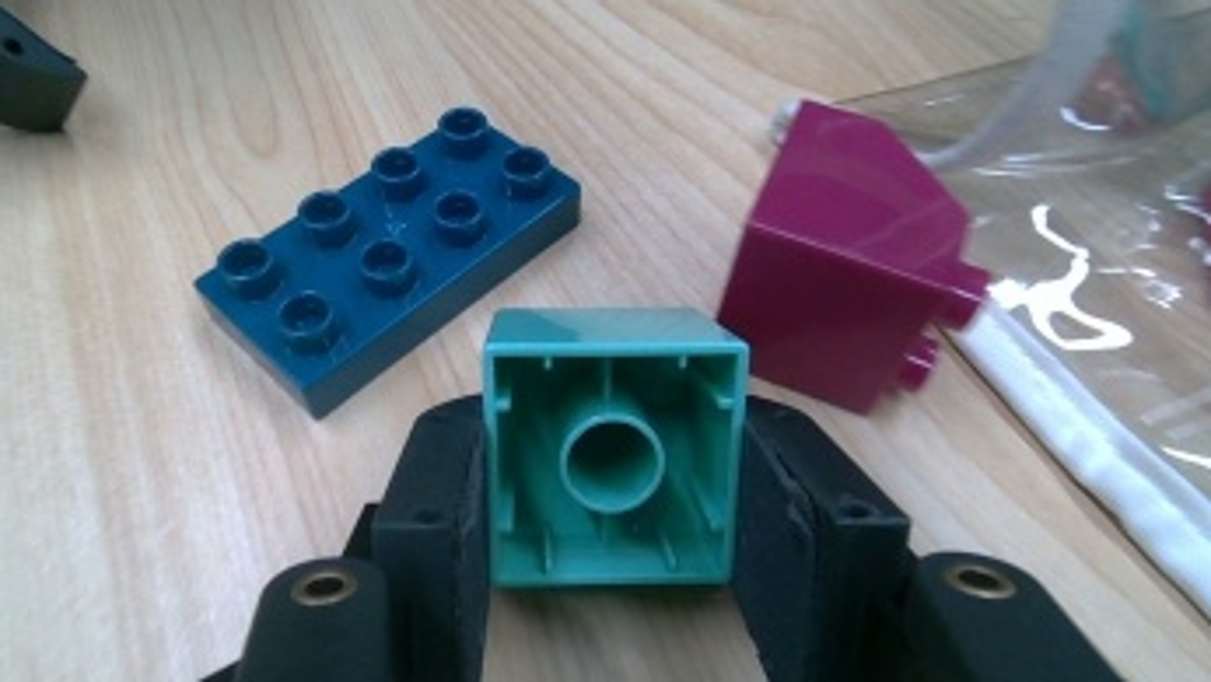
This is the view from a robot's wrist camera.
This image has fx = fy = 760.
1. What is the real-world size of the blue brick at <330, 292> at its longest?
In real life, the blue brick at <330, 292> is about 59 mm long.
